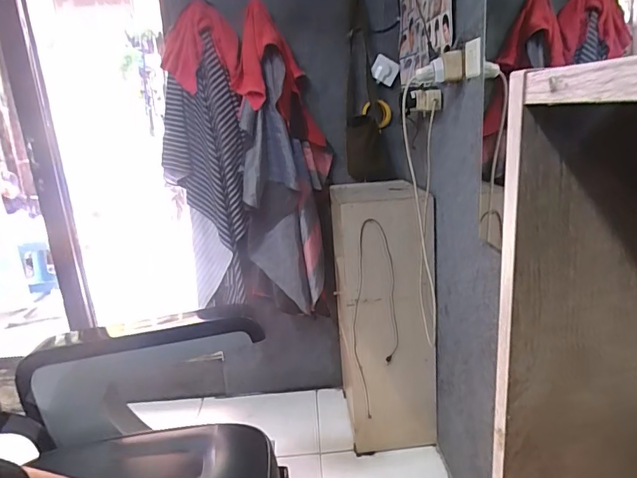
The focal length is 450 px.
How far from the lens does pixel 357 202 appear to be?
4.746ft

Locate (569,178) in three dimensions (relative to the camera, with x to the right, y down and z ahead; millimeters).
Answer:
(109, -26, 194)

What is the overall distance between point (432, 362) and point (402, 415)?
241 mm

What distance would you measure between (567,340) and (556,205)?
6.9 cm

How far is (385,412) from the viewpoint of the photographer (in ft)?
5.221

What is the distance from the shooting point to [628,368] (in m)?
0.220

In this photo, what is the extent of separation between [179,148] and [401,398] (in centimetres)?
115.0

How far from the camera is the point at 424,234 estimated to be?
4.757 ft

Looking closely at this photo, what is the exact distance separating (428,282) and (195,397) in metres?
1.147

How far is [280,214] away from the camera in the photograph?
1.616 meters

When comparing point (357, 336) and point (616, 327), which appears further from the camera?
point (357, 336)

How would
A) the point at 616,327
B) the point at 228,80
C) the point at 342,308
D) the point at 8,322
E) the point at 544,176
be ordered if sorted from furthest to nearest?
1. the point at 8,322
2. the point at 342,308
3. the point at 228,80
4. the point at 616,327
5. the point at 544,176

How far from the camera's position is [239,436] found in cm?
89.6

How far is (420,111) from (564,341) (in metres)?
1.257

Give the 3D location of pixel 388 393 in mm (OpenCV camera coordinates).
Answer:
(246, 541, 1572)

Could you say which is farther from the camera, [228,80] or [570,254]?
[228,80]

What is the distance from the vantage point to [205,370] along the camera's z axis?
6.237 ft

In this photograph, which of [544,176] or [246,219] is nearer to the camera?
[544,176]

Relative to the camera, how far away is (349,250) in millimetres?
1663

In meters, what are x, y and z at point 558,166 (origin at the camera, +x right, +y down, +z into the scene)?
(0.103, -0.031, 0.192)

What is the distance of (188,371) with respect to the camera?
1.904 metres

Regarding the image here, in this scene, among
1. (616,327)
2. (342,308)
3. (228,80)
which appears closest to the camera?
(616,327)

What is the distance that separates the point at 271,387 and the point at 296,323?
1.278 feet
